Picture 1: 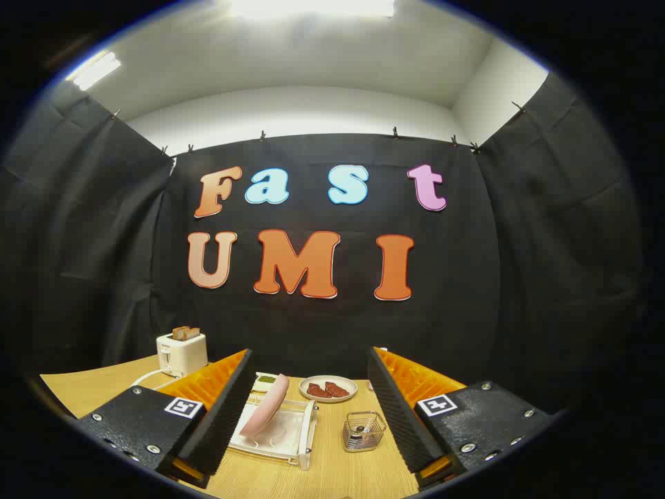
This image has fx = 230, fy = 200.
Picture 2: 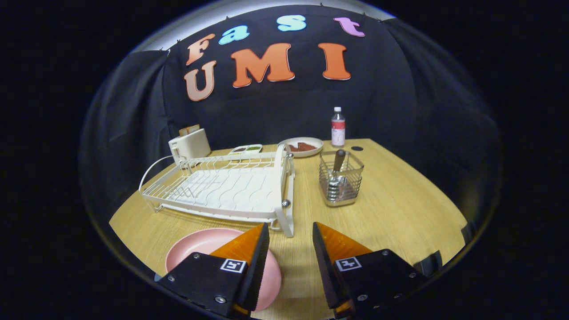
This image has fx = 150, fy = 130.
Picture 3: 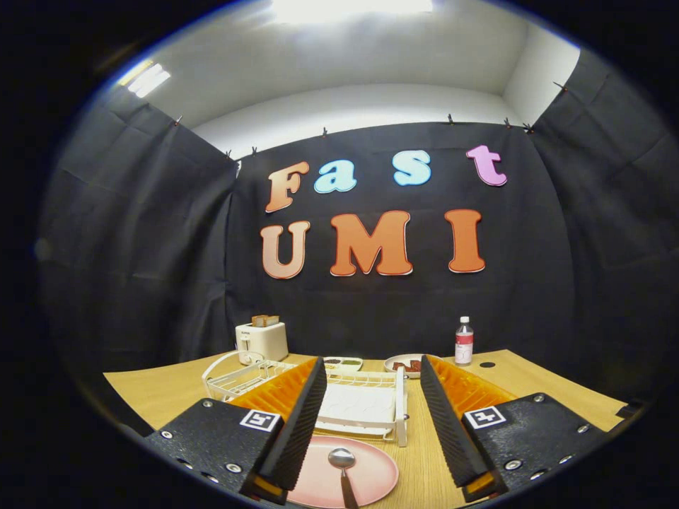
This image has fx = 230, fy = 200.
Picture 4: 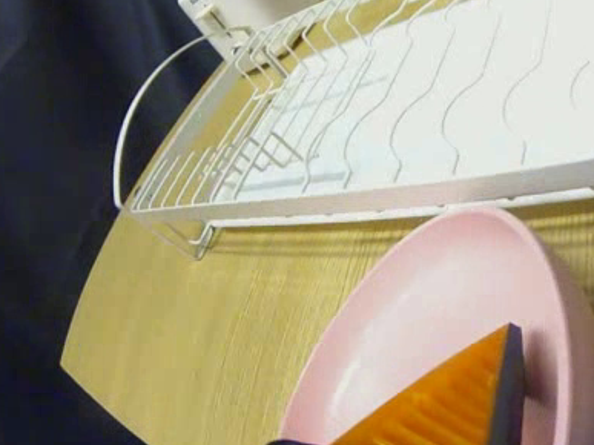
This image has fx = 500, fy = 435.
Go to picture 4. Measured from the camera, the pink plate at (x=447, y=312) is 201 millimetres away.
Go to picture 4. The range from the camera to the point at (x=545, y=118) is 244 millimetres.
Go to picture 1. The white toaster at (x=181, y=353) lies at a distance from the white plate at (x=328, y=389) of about 492 millimetres.
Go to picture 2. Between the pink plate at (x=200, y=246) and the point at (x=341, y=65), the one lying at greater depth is the point at (x=341, y=65).
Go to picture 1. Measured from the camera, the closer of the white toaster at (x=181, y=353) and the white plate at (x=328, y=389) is the white toaster.
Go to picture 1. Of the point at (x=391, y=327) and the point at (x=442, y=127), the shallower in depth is the point at (x=391, y=327).
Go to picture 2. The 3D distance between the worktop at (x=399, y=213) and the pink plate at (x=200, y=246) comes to 370 millimetres.
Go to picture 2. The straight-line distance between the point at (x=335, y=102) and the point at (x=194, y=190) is 734 millimetres.
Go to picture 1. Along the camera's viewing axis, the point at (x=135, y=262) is 805 millimetres out.
